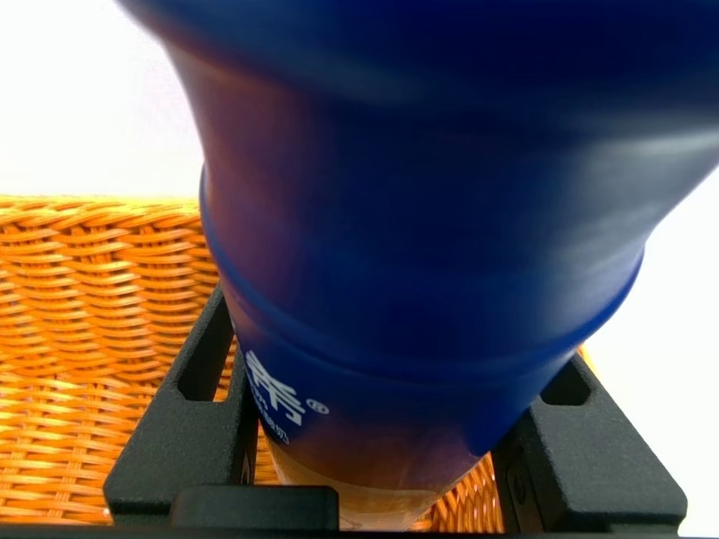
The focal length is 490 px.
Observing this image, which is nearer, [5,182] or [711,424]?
[5,182]

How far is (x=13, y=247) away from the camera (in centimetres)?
17.3

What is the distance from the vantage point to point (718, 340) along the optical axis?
0.890 ft

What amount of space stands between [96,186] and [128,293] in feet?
0.145

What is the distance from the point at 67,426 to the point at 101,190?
0.105 meters

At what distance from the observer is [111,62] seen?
137 millimetres

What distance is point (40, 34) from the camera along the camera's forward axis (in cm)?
12.8

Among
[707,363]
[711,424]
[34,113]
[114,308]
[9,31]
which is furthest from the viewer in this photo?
[707,363]

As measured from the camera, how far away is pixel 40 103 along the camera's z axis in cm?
14.4

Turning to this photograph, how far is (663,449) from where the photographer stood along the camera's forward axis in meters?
0.228

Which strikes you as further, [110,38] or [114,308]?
[114,308]

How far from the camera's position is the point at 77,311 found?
0.194m

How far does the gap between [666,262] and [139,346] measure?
0.245 meters

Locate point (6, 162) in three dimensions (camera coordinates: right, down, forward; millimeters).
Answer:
(-124, -38, 160)

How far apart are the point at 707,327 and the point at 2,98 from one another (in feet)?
1.110

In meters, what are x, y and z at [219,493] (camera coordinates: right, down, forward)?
(-0.019, 0.030, 0.064)

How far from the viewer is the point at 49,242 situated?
6.81 inches

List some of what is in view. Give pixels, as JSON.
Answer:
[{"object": "navy label", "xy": [423, 224]}]
